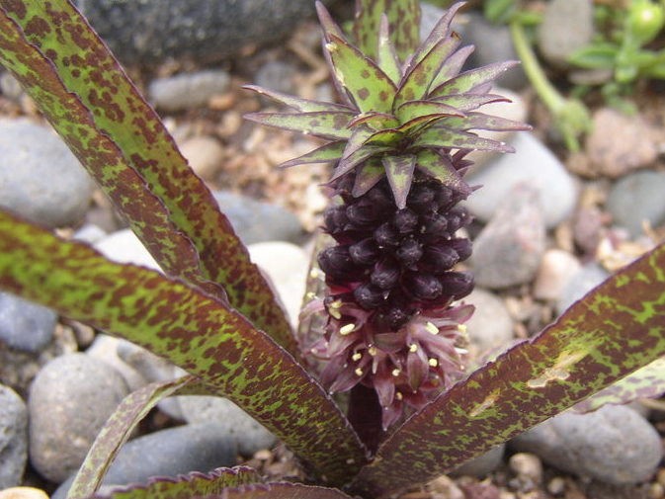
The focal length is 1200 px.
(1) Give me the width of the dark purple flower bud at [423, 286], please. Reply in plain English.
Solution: The dark purple flower bud at [423, 286] is roughly 0.7 cm across.
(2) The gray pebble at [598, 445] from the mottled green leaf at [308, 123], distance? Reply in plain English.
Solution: The straight-line distance between the gray pebble at [598, 445] and the mottled green leaf at [308, 123] is 18.8 cm.
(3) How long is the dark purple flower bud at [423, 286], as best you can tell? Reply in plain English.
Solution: The true length of the dark purple flower bud at [423, 286], not its pixel size, is 1.1 cm.
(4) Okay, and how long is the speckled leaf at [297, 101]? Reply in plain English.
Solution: Physically, the speckled leaf at [297, 101] is about 3.0 cm in length.
